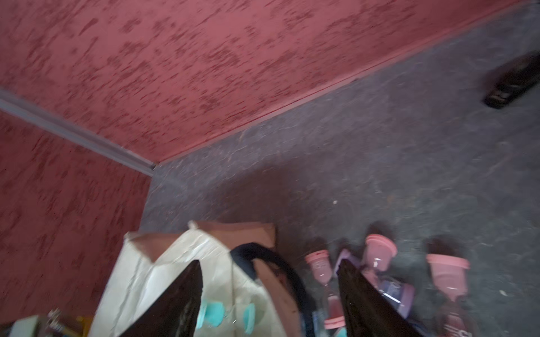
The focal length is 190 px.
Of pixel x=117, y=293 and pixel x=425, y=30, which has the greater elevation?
pixel x=117, y=293

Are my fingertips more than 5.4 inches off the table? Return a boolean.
true

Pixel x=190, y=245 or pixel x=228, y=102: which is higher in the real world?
pixel x=190, y=245

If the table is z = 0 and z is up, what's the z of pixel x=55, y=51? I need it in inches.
15.3 inches

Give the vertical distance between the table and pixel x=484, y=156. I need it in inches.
0.0 inches

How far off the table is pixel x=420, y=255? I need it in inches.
0.0 inches

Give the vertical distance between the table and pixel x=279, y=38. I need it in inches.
6.5 inches

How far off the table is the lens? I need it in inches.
15.7 inches

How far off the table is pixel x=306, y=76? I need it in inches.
1.8 inches

